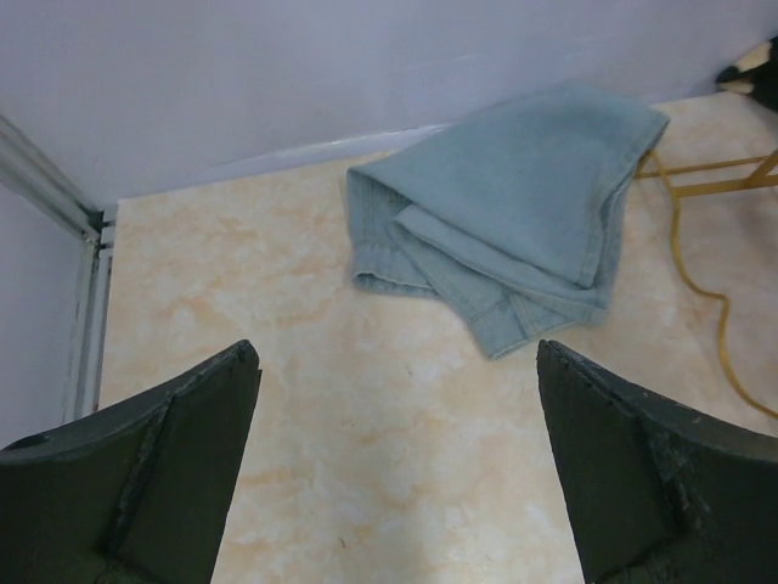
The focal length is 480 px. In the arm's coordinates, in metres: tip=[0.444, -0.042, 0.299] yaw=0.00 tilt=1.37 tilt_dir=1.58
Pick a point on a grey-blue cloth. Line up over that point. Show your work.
Grey-blue cloth: pixel (492, 218)
Where the gripper would land: (426, 476)
Error right in the image: about 0.070 m
Error up in the image: about 0.224 m
Image right, in the arm's axes = (cos(yaw), sin(yaw)) = (cos(0.00), sin(0.00)) = (1.000, 0.000)
Image up, in the arm's axes = (-sin(yaw), cos(yaw)) = (0.000, 1.000)
Move = error right * image right + error up * image up = 0.070 * (1.000, 0.000) + 0.224 * (0.000, 1.000) = (0.070, 0.224) m
Target = tip + move = (0.444, -0.042) + (0.070, 0.224) = (0.514, 0.182) m
Length of the move = sqrt(0.070^2 + 0.224^2) = 0.235 m
Lined up to begin with (within 0.02 m)? 0.235 >= 0.02, so no
